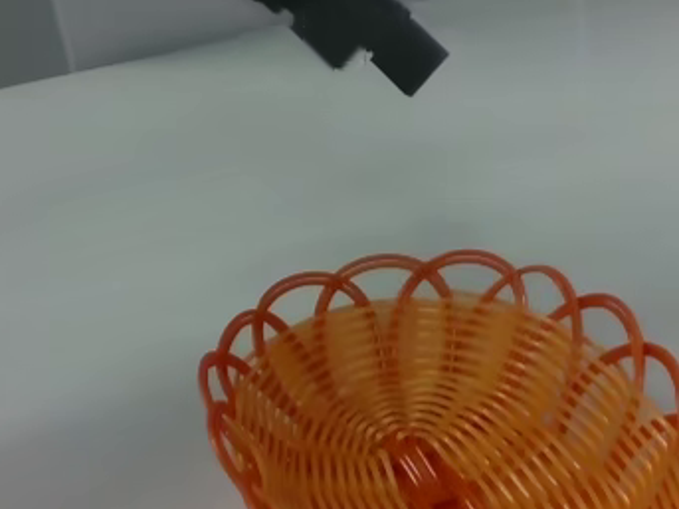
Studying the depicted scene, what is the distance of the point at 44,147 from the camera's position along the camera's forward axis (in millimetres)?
670

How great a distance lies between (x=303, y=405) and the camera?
1.176ft

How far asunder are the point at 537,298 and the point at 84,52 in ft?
1.630

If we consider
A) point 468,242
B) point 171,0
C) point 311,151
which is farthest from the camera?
point 171,0

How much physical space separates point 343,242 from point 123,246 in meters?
0.101

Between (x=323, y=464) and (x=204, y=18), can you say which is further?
(x=204, y=18)

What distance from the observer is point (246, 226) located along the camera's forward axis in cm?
53.4

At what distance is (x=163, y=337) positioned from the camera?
0.447 meters

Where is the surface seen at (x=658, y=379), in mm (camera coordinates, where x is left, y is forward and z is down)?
(-100, 379, 39)

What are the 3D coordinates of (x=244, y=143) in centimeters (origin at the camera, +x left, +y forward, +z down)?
(5.0, 63.5, -5.9)

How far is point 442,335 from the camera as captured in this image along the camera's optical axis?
37.4 cm

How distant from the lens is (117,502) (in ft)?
1.169

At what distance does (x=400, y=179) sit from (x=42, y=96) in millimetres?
310

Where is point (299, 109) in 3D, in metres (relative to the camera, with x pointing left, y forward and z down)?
(0.022, 0.676, -0.082)

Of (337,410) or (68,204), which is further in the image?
(68,204)

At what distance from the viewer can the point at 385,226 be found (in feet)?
1.688

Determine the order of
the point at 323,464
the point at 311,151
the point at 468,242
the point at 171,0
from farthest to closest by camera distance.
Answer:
the point at 171,0 > the point at 311,151 > the point at 468,242 > the point at 323,464

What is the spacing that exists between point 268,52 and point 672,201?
0.367 meters

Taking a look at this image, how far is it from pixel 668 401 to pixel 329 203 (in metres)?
0.217

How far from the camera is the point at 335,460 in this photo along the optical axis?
346 mm

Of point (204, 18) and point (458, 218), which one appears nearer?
point (458, 218)

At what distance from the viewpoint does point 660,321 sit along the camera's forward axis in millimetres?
412

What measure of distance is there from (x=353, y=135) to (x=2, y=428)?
0.281 m
